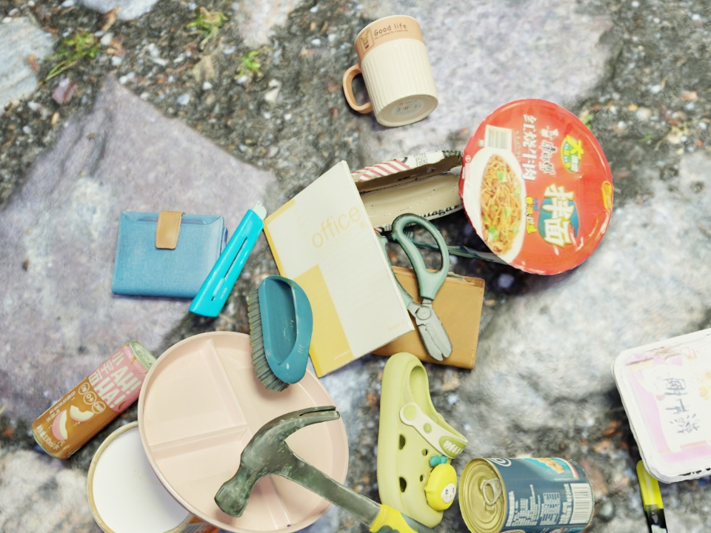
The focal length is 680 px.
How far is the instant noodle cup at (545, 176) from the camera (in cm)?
75.6
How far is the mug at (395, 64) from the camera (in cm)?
83.6
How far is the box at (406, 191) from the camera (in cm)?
79.7
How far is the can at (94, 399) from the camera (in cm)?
77.5
